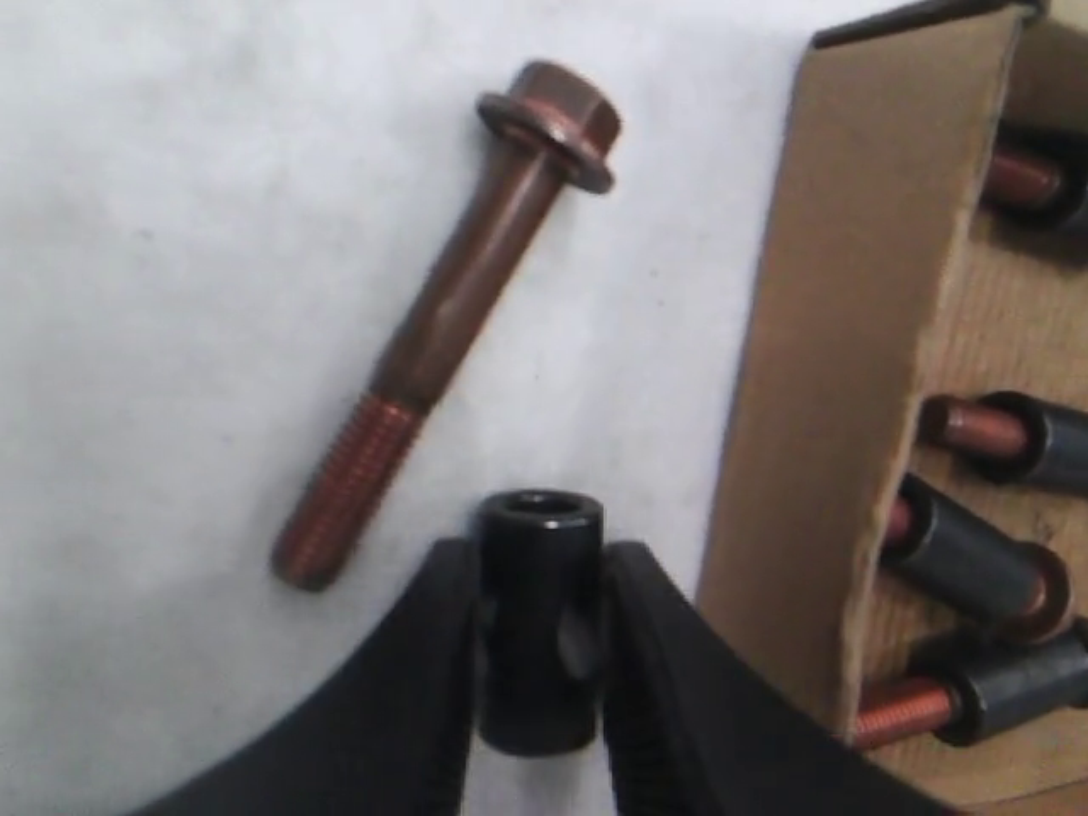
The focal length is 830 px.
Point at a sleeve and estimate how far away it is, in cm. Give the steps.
Location: (541, 657)
Opposite edges: (536, 490), (536, 757)
Size in the image = 757 - 490 = 267 px
True size ≈ 3.5 cm
Depth = focal length · true size / size in the image = 830 · 3.5 / 267 = 10.9 cm
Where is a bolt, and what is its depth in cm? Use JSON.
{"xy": [456, 313], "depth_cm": 10.6}
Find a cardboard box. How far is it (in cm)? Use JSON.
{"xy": [816, 391], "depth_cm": 12.2}
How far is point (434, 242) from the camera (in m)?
0.113
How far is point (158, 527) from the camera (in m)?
0.105
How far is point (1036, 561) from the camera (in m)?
0.162
